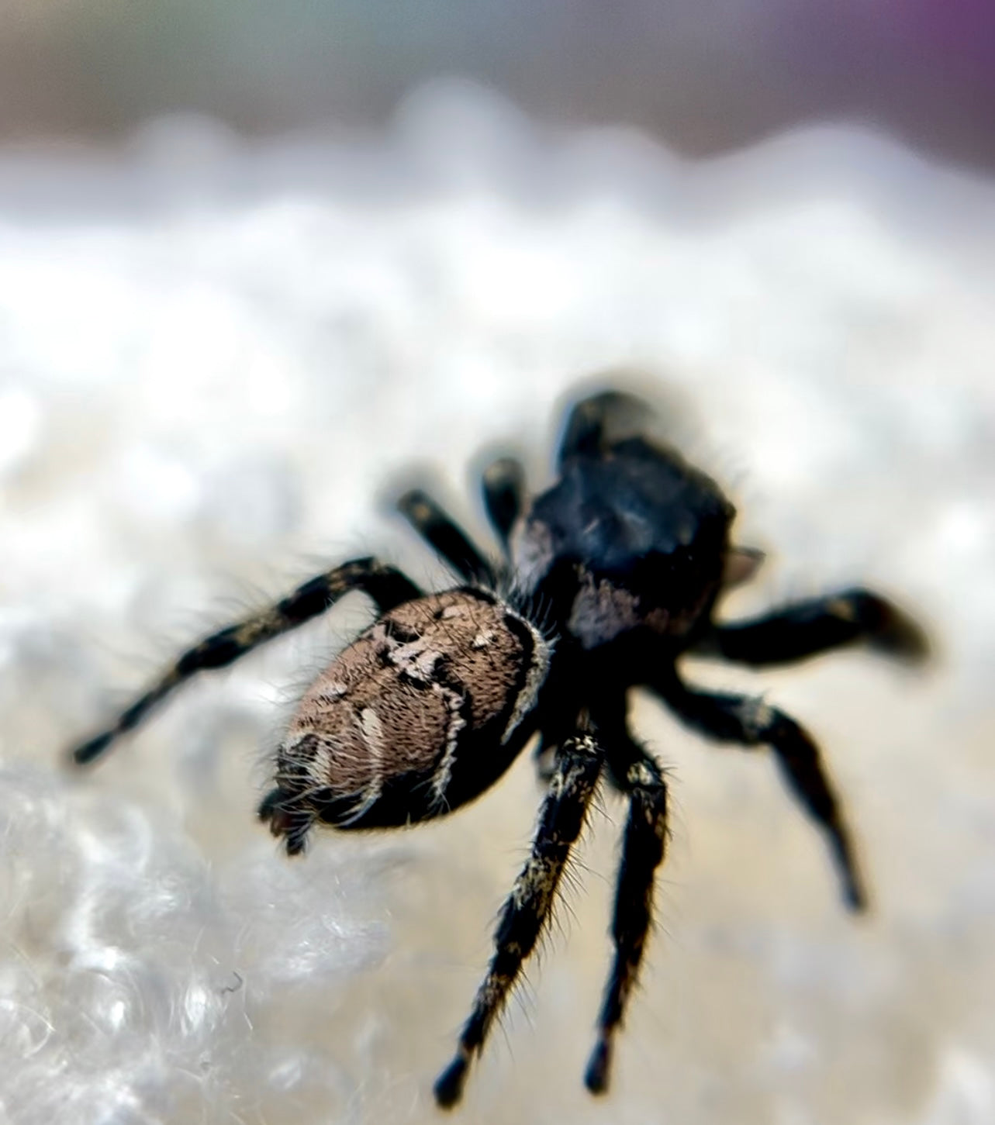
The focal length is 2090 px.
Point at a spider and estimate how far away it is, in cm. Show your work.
Location: (546, 681)
Endpoints: (80, 762), (870, 593)
Span in the image = √((870 − 80)² + (762 − 593)²) = 808 px
Real span ≈ 1.1 cm
Distance from the camera = focal length × real span / span in the image = 2090 × 1.1 / 808 = 2.8 cm
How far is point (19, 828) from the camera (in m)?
0.024
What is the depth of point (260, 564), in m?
0.029
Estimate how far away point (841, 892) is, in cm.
2.9
